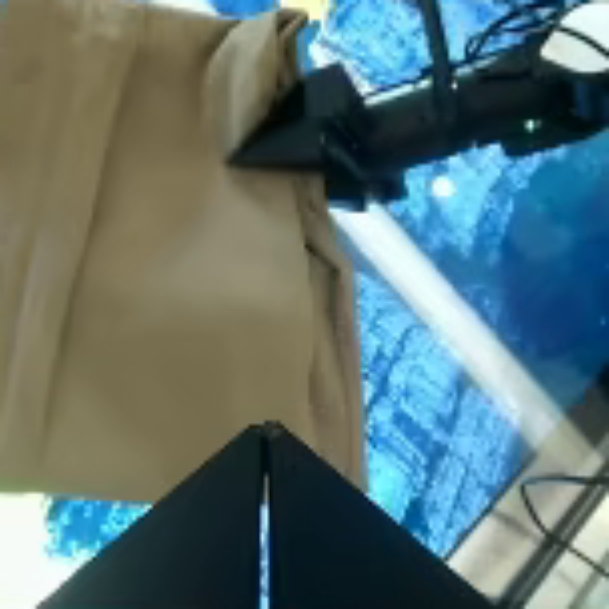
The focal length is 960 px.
Prompt: Range to the spot at [490, 538]? Measure in cm.
Response: 68.7 cm.

Prompt: Range to the spot at [418, 186]? Measure in cm.
Response: 78.4 cm.

Prompt: Range to the spot at [494, 338]? Measure in cm.
Response: 75.7 cm.

Prompt: Range to the spot at [526, 522]? Measure in cm.
Response: 70.5 cm.

Prompt: Range to the spot at [314, 102]? Measure in cm.
Response: 49.8 cm.

Prompt: Range to the spot at [602, 382]? Measure in cm.
Response: 78.8 cm.

Prompt: Estimate depth: the spot at [578, 310]. Measure in cm.
Response: 80.5 cm.

